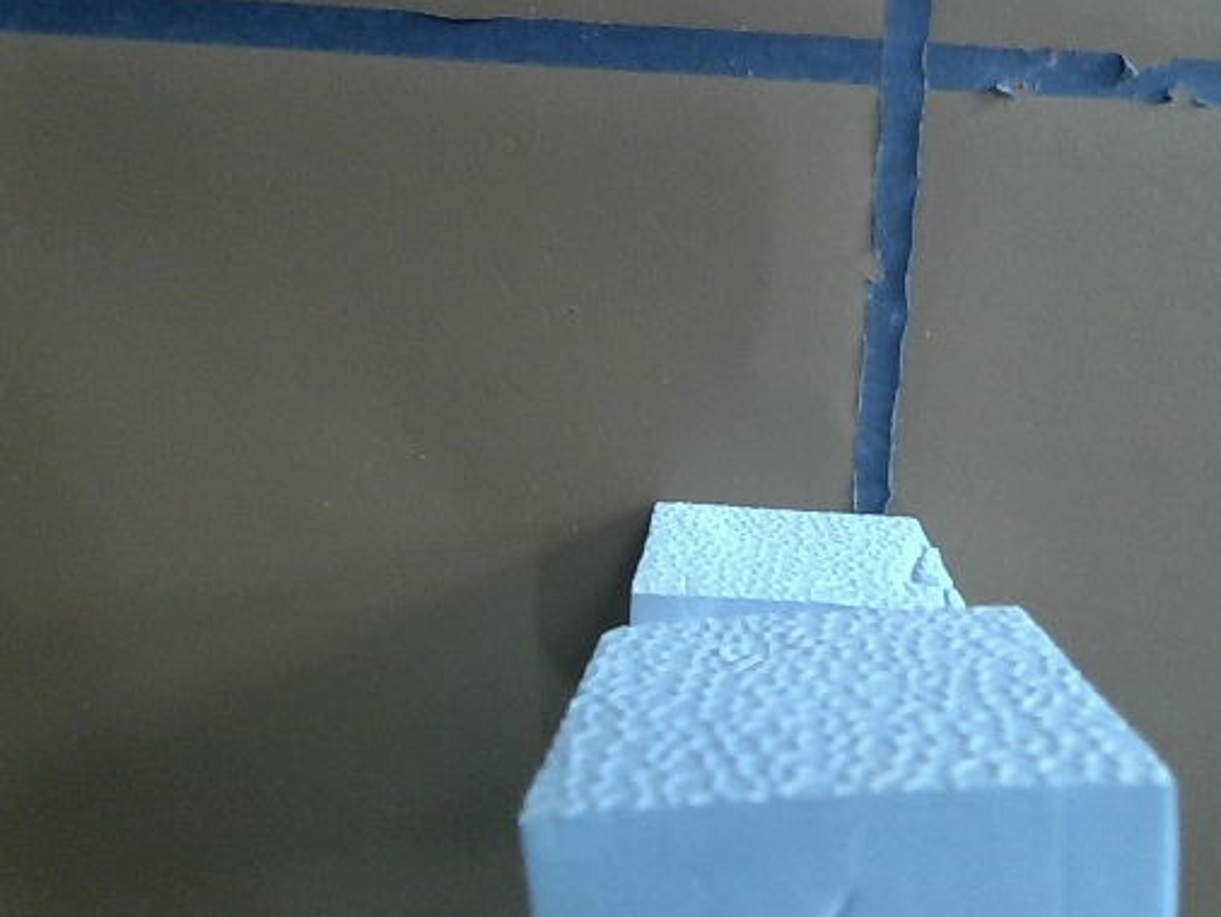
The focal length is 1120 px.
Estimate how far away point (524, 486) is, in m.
0.25
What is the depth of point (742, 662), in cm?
13.6
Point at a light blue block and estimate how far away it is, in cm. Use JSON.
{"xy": [804, 766], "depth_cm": 11.1}
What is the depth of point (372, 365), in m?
0.25
